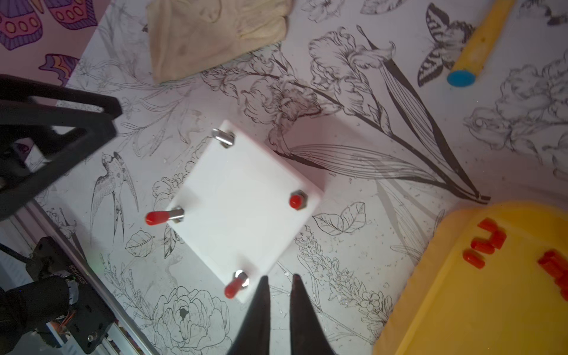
(1) What is the projected distance from the fingertips to the glove along the approach direction? Give it in cm. Tell me briefly.
Solution: Roughly 29.9 centimetres.
(2) Along the approach vector, what's the offset from the TCP to the screw protection sleeves? Give it in cm. Tell me briefly.
Solution: Close to 10.0 centimetres.
(3) how far is the yellow tray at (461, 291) off the gripper centerline, left or right? Give it in cm. Tell me briefly.
Solution: Maybe 20.0 centimetres right.
(4) Measure the gap from the fingertips to the protruding screws. Give it in cm. Tell me briefly.
Solution: Looks like 5.7 centimetres.
(5) How far would my fingertips travel in a straight line to get to the white box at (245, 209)? Give it in cm. Tell me briefly.
Solution: Close to 8.2 centimetres.
